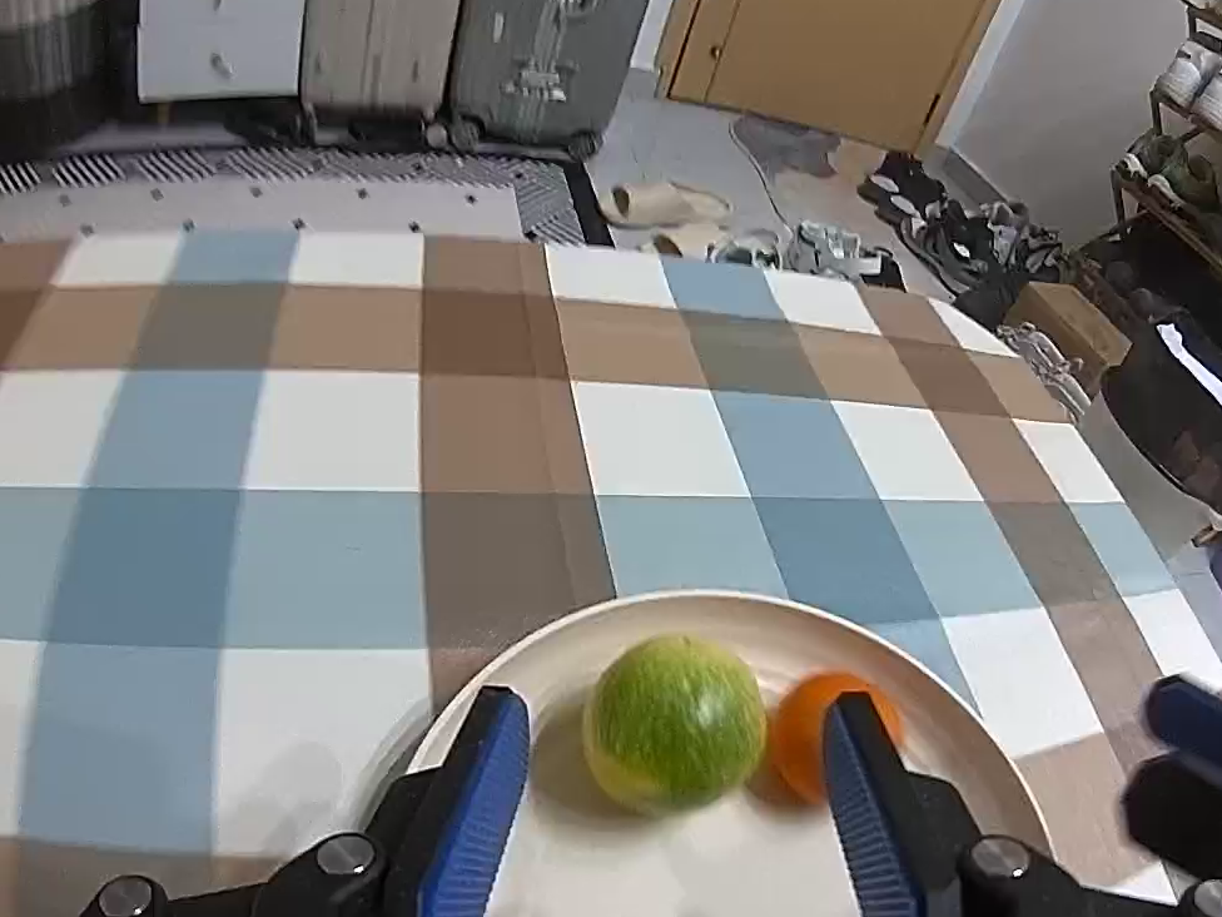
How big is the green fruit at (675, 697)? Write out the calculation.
True size ≈ 5.1 cm
Opposite edges: (675, 634), (675, 811)
Apparent size = 811 - 634 = 177 px
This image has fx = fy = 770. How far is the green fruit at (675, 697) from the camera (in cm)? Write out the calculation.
Distance = focal length * true size / apparent size = 770 * 5.1 / 177 = 22.2 cm
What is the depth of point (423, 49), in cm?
147.9
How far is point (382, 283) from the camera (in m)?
0.384
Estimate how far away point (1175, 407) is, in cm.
88.7
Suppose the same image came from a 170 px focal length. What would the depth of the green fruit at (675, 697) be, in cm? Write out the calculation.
Distance = focal length * true size / apparent size = 170 * 5.1 / 177 = 4.9 cm
